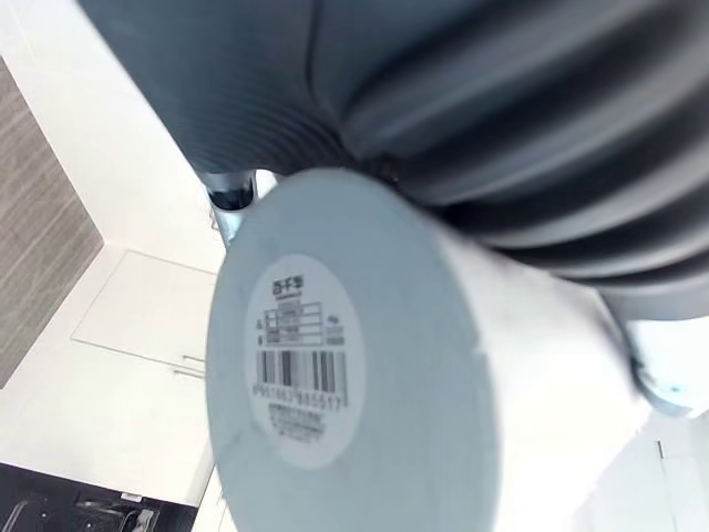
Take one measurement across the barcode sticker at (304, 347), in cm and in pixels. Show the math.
Actual span ≈ 4.7 cm
Edge pixels: (304, 254), (304, 467)
Span in pixels = 467 − 254 = 213 px
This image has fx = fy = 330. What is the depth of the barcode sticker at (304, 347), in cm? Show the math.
Distance from the camera = focal length × actual span / span in pixels = 330 × 4.7 / 213 = 7.3 cm
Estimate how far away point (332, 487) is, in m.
0.07
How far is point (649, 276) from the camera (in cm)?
6.2
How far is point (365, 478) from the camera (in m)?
0.06
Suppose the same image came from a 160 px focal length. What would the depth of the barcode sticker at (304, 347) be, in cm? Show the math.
Distance from the camera = focal length × actual span / span in pixels = 160 × 4.7 / 213 = 3.5 cm
